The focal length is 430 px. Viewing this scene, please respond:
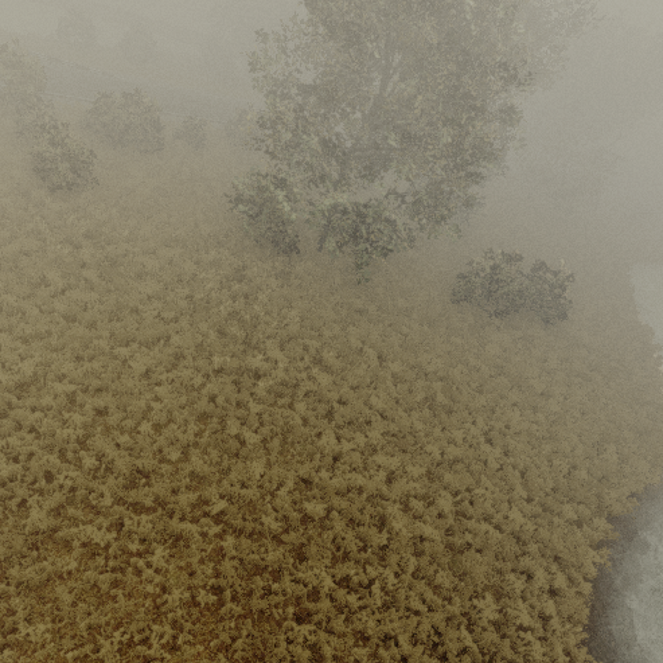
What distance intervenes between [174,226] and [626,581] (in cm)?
2285

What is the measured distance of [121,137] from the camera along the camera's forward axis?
2541cm

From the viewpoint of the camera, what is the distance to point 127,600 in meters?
8.59

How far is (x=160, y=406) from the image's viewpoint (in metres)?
12.5

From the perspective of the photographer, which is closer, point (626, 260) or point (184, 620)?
point (184, 620)

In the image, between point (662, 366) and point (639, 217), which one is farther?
point (639, 217)

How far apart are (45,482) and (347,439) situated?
28.5 feet

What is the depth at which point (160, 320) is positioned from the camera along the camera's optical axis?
15.5 meters

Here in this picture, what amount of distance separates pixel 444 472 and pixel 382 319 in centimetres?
859

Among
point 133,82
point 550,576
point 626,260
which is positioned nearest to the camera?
point 550,576

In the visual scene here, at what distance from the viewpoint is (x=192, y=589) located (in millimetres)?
9029

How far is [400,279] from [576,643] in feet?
58.1

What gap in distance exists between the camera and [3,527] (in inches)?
340

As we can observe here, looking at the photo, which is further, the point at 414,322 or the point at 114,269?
the point at 414,322

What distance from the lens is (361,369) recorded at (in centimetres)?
1725

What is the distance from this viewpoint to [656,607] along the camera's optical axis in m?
13.9

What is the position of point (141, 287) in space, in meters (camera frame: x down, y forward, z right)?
(-1.70, 16.64, -7.54)

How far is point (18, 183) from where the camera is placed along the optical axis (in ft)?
64.4

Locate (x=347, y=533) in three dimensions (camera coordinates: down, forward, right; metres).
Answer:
(5.66, 11.65, 0.42)

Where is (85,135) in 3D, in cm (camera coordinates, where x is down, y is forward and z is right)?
(-1197, 2633, -1521)

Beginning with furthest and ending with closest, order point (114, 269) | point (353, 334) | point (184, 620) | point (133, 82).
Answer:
1. point (133, 82)
2. point (353, 334)
3. point (114, 269)
4. point (184, 620)
